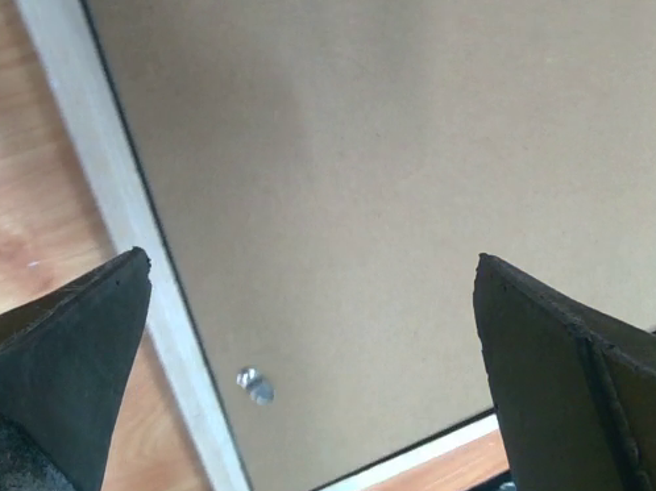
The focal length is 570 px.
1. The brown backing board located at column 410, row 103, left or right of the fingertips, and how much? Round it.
The sideways correction needed to align the end effector with the brown backing board located at column 410, row 103 is 4 centimetres right.
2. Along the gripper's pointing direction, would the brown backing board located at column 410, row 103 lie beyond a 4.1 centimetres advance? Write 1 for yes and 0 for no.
1
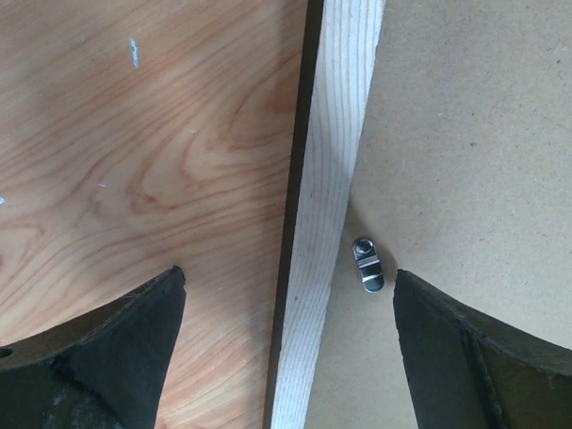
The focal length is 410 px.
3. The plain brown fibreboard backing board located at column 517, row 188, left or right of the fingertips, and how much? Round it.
The sideways correction needed to align the end effector with the plain brown fibreboard backing board is 8 centimetres right.
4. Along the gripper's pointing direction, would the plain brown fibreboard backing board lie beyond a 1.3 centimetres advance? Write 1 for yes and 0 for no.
1
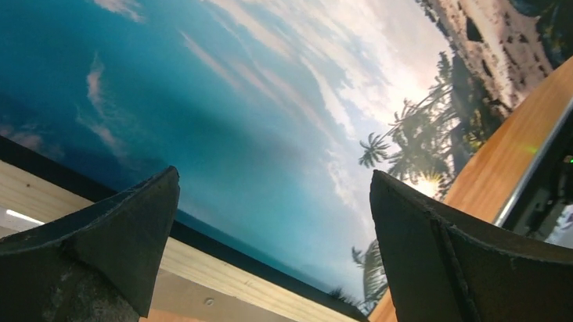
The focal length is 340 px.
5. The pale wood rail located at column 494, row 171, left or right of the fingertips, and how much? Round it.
The sideways correction needed to align the end effector with the pale wood rail located at column 494, row 171 is 19 centimetres right.
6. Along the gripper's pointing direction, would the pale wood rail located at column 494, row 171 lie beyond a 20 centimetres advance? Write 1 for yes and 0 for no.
0
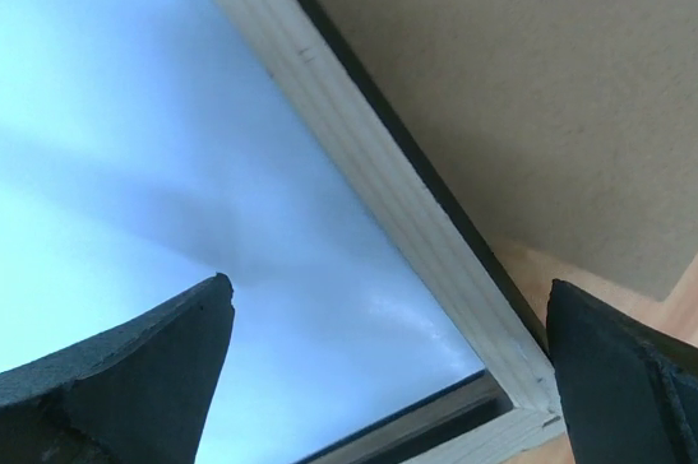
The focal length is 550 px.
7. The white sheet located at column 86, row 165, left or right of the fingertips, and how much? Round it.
The sideways correction needed to align the end effector with the white sheet is 8 centimetres left.
